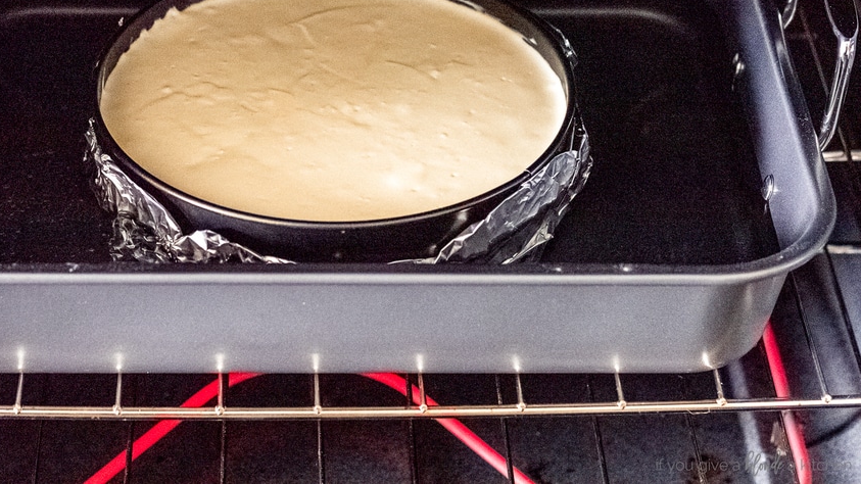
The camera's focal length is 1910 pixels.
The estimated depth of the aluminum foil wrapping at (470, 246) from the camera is 87.0 cm.
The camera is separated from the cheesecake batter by 96.5 cm.
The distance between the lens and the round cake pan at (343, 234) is 84.3 cm.
